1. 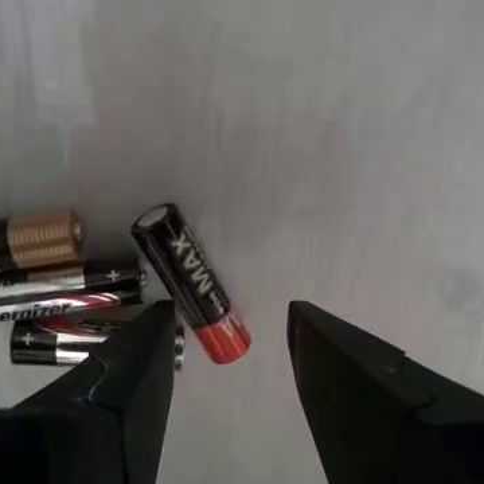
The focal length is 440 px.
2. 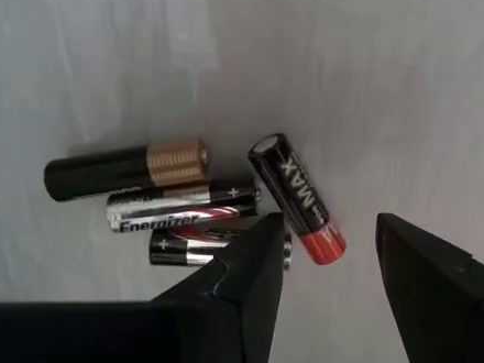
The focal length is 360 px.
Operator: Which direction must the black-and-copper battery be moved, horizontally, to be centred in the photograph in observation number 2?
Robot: right
